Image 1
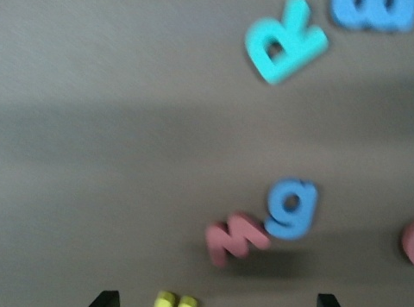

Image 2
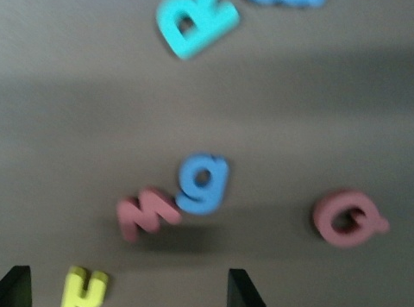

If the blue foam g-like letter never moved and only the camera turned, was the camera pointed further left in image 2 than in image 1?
no

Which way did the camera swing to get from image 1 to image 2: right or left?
right

